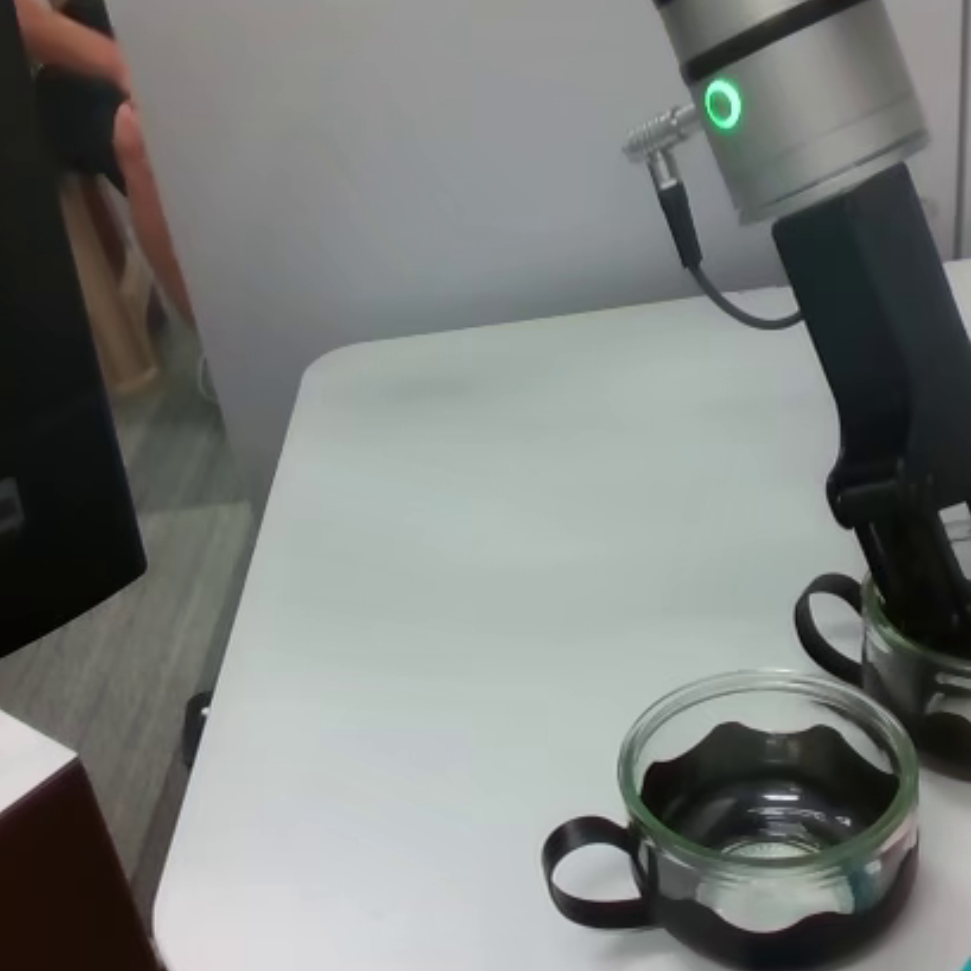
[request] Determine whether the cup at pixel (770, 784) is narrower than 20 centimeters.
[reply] yep
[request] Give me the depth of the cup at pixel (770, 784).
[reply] I'd estimate 15.9 inches.
